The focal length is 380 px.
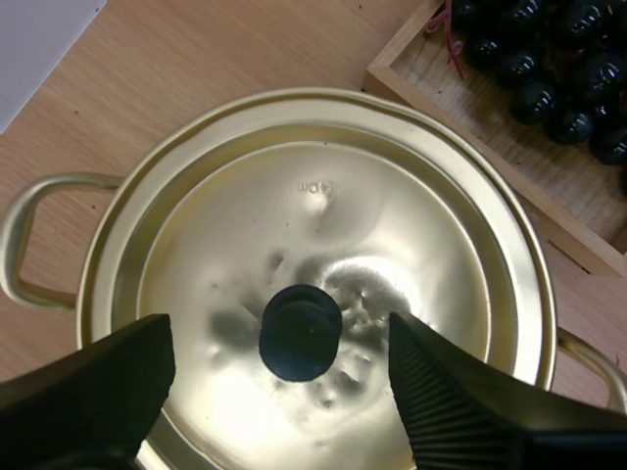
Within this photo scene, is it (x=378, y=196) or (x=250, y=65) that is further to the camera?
(x=250, y=65)

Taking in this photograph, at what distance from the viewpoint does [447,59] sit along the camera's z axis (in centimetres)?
20.1

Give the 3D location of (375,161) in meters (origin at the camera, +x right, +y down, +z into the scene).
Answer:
(0.021, -0.025, 0.142)

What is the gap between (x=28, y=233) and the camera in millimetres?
130

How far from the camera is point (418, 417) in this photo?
8.8 centimetres

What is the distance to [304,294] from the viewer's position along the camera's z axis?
0.410 ft

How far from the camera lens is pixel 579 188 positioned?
0.197 metres

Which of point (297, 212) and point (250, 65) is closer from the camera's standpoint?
point (297, 212)

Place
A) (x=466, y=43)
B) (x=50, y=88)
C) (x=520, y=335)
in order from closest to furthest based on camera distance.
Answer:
(x=520, y=335) → (x=466, y=43) → (x=50, y=88)

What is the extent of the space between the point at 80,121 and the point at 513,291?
23.9 centimetres

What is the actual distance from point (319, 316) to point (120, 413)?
0.055 m

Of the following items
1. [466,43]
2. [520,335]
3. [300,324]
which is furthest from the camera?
[466,43]

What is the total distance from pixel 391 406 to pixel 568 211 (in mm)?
141

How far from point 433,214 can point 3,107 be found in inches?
9.60

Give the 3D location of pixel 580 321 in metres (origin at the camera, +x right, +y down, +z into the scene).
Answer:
(0.142, 0.050, 0.205)

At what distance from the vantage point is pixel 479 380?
69mm

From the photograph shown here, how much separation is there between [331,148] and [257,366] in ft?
0.276

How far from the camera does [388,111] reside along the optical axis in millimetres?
136

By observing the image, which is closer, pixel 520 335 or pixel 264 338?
pixel 264 338

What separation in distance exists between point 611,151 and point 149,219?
196 millimetres

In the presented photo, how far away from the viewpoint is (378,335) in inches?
5.31

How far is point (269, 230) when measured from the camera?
0.141 meters

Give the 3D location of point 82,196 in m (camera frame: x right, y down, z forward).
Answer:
(-0.136, -0.019, 0.219)
